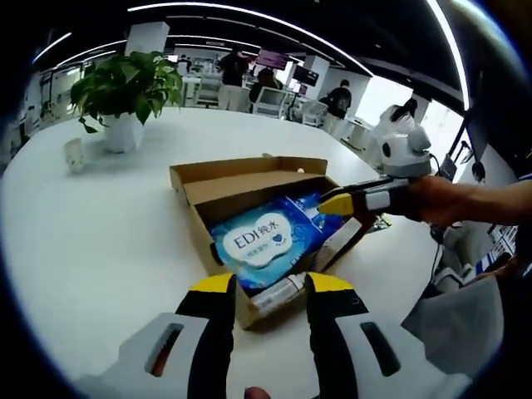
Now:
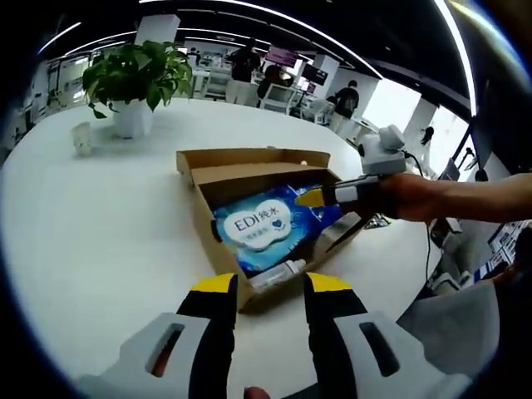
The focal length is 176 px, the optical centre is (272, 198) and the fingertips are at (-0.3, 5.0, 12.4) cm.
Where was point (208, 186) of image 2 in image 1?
[204, 205]
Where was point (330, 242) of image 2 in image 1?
[332, 253]
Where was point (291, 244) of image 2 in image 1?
[293, 259]
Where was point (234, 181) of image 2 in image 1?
[231, 197]
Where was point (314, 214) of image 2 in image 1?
[315, 225]
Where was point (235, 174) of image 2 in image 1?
[232, 189]
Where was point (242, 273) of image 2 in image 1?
[244, 293]
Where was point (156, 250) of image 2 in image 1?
[154, 269]
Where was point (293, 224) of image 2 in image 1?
[294, 236]
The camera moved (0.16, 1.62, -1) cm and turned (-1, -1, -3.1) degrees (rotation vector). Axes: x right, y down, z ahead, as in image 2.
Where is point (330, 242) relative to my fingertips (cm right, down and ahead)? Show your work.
Match in image 1: (332, 253)
Lens distortion: too large to triangulate
Estimated depth ≈ 25.2 cm
Right of the camera ≈ 8.8 cm
Down from the camera ≈ 6.7 cm
Offset = (right, down, depth) - fingertips = (8.8, 6.7, 25.2) - (-0.3, 5.0, 12.4) = (9.1, 1.7, 12.8) cm
Is that point where the fingertips would close? no
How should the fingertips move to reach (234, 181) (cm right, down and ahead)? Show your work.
Match in image 1: (231, 197)
Lens distortion: small
Corrected for the turn = (231, 197) rotated by (1, 1, 3.1) degrees = (234, 192)
Parallax in y = 192 - 181 = 11 px
Pixels from centre = 192 - 198 = -6 px
Depth = (focal length * move down - pixels from centre * move ahead) / parallax = (176 * 1.62 - (-6) * (-1)) / 11 = (285.12 - 6) / 11 = 279.12 / 11 = 25.4 cm
Right of the camera = (x - centre x) * depth / focal length = (234 - 272) * 25.4 / 176 = -5.5 cm
Down from the camera = (y - centre y) * depth / focal length = (181 - 198) * 25.4 / 176 = -2.5 cm
Offset = (right, down, depth) - fingertips = (-5.5, -2.5, 25.4) - (-0.3, 5.0, 12.4) = (-5.2, -7.5, 13.0) cm
Is that point where the fingertips would close? no
